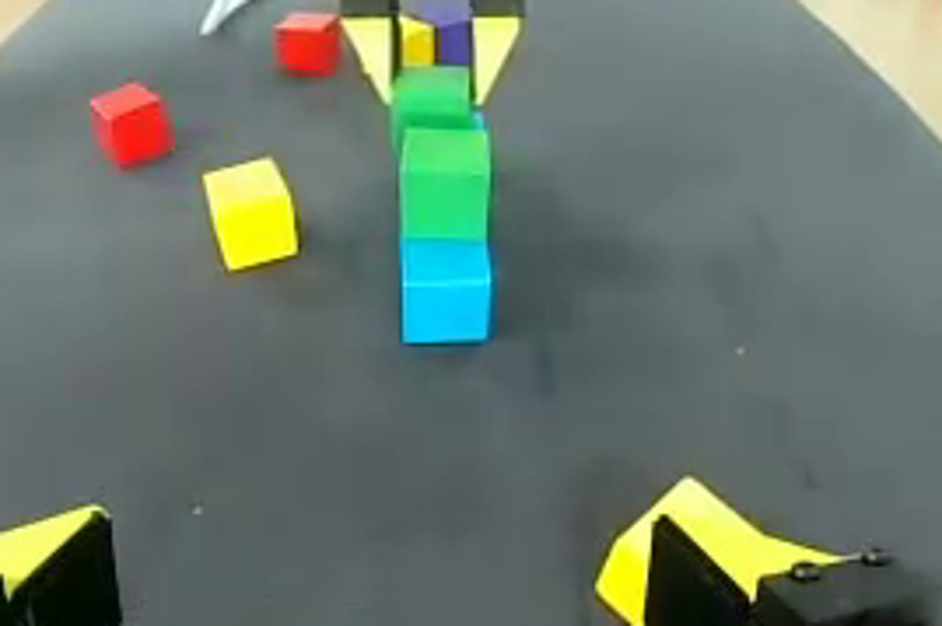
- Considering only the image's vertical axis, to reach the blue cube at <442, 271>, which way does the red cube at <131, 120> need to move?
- down
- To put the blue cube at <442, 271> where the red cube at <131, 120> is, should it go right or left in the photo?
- left
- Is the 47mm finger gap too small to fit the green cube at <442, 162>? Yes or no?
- no
